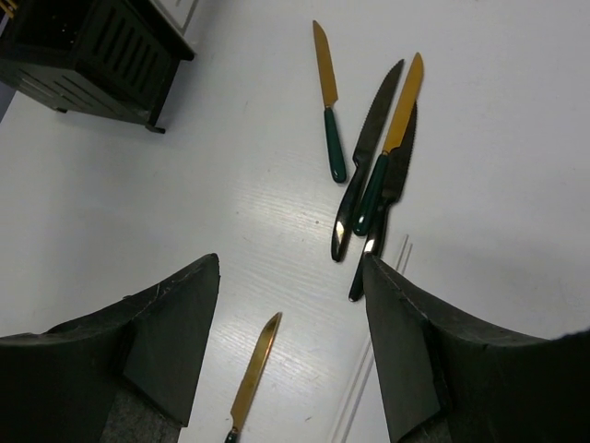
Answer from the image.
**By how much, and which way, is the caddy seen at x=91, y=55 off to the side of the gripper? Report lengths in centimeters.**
Left: 19 cm.

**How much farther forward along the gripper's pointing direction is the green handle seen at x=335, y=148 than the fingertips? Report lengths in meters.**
About 0.20 m.

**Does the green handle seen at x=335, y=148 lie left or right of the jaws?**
Right.

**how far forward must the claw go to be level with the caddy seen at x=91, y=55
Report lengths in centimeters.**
About 24 cm.

